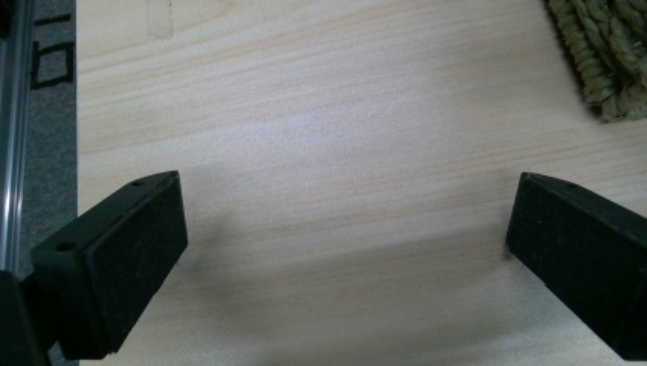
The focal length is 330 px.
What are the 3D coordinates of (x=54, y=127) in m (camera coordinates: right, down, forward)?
(-0.679, -0.141, 0.827)

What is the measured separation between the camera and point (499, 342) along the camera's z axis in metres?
0.092

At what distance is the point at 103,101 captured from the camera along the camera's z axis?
114 mm

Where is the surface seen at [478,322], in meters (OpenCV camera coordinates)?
(0.044, 0.040, 0.093)

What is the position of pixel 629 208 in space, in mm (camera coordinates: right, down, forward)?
(91, 7, 98)

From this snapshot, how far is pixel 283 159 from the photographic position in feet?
0.349

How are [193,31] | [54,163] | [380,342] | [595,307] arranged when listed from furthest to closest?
1. [54,163]
2. [193,31]
3. [380,342]
4. [595,307]

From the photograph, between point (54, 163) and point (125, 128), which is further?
point (54, 163)

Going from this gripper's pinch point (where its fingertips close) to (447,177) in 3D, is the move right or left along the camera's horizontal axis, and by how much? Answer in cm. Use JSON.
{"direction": "right", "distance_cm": 2.9}

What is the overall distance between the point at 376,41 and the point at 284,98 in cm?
3.7

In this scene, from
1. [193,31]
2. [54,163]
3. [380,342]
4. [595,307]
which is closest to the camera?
[595,307]

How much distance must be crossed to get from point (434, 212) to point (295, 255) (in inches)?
1.73

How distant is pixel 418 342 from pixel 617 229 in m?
0.056

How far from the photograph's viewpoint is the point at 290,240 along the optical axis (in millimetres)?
101

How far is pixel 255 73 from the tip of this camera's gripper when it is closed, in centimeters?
5.2

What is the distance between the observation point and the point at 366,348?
0.306 ft

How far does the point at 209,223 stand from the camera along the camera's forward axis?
0.103 metres

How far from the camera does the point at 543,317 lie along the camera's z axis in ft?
0.304

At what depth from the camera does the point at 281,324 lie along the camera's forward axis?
3.77 inches

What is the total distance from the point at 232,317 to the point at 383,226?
0.171ft

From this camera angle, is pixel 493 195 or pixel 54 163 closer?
pixel 493 195

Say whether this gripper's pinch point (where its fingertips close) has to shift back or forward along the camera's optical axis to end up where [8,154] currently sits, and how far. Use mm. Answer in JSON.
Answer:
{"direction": "forward", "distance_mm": 699}

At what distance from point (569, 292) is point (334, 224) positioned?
2.33 inches

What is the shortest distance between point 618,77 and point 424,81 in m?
0.054

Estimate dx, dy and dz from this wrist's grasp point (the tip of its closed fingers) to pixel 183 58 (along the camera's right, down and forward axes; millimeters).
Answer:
(-59, -46, 4)

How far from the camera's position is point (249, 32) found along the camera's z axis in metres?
0.117

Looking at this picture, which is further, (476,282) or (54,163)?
(54,163)
